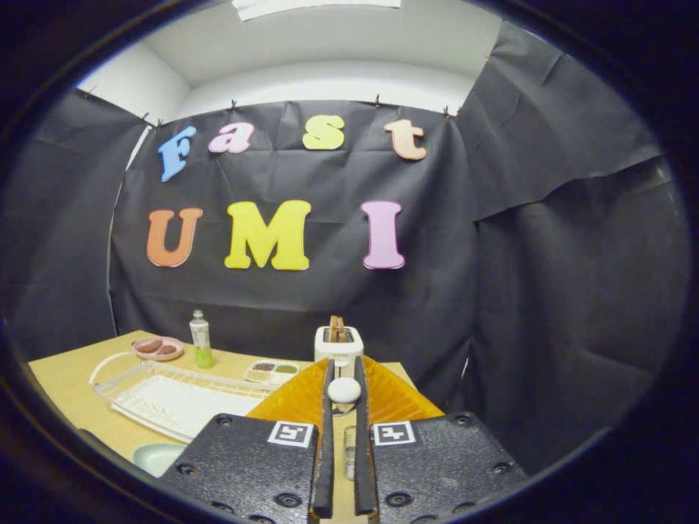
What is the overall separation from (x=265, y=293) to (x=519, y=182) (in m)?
1.023

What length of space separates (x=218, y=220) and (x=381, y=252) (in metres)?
0.678

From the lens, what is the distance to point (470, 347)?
86.5 cm

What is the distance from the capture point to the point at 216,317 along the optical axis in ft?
2.616

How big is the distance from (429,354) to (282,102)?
1.571 meters

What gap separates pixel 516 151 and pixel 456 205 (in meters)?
0.426

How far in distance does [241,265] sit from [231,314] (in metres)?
0.227

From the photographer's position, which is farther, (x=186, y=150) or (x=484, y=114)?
(x=186, y=150)

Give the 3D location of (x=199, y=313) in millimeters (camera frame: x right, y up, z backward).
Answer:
(-454, -175, -590)

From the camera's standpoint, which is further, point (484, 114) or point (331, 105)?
point (331, 105)

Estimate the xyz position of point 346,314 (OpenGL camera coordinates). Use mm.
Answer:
(-12, -230, -875)

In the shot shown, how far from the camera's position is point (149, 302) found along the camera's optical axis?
2.455 feet

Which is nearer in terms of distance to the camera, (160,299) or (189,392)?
(189,392)

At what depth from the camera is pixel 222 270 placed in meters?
0.826

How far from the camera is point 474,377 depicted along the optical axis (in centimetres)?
76.8

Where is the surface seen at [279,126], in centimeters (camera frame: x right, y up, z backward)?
(-32.5, 73.6, -89.5)

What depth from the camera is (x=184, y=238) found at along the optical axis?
809 mm

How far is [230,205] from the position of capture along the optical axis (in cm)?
85.1

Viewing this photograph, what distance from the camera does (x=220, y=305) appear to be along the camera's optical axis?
0.806m

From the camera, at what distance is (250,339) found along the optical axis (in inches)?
31.73

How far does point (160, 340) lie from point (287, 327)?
1.757 feet

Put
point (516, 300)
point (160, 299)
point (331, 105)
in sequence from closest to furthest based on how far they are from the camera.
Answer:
point (516, 300), point (160, 299), point (331, 105)

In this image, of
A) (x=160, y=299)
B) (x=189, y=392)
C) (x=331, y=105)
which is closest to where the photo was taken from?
(x=189, y=392)
